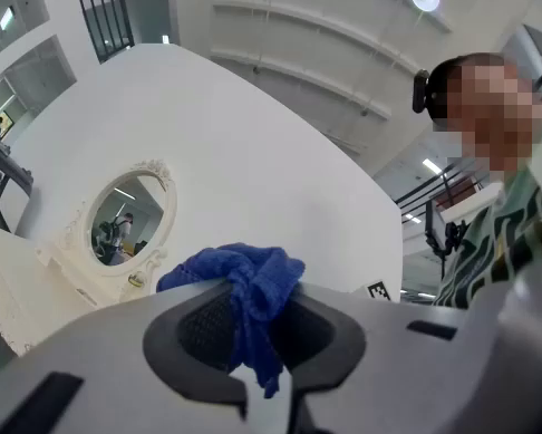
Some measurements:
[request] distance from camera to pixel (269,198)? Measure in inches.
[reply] 37.1 in
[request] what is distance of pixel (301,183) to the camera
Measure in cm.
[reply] 103.2 cm
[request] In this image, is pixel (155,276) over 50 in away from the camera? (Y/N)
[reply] N
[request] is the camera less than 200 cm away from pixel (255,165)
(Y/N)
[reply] Y
